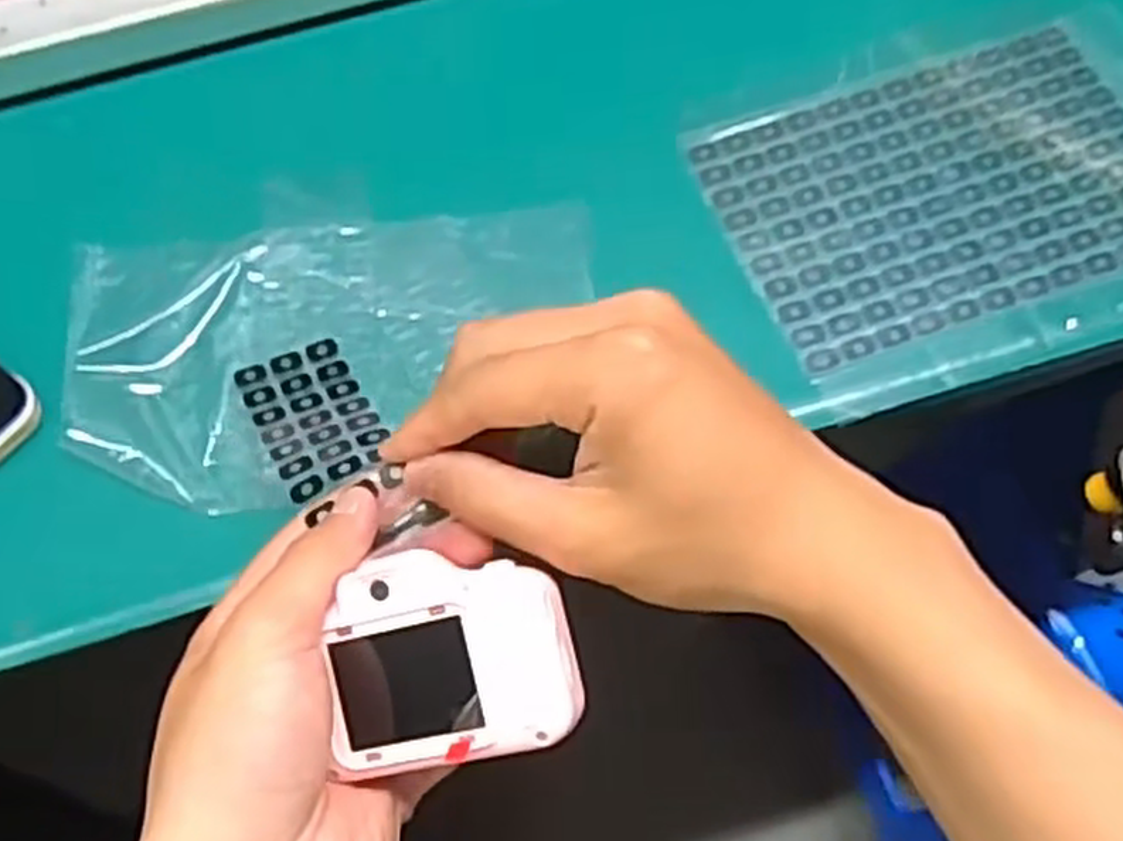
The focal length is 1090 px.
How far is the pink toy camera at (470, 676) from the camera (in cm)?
31.3
